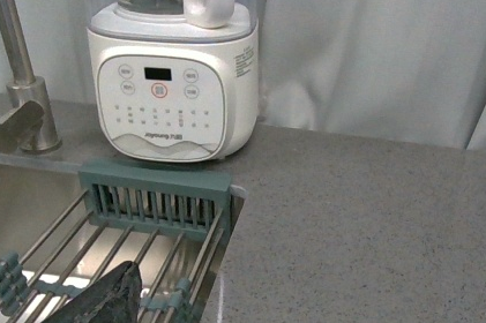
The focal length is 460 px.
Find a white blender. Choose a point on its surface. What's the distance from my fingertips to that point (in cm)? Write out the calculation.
Where the fingertips would meet: at (331, 277), depth ≈ 10.2 cm
White blender: at (173, 47), depth ≈ 50.1 cm
Ahead = object depth − fingertip depth = 50.1 − 10.2 = 39.9 cm
Right of the fingertips ≈ -13.1 cm
Down from the fingertips ≈ -17.7 cm
Distance = √(ahead² + right² + down²) = √(39.9² + (-13.1)² + (-17.7)²) = 45.6 cm
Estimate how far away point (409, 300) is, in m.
0.43
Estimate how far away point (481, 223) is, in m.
0.54
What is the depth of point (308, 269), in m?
0.46
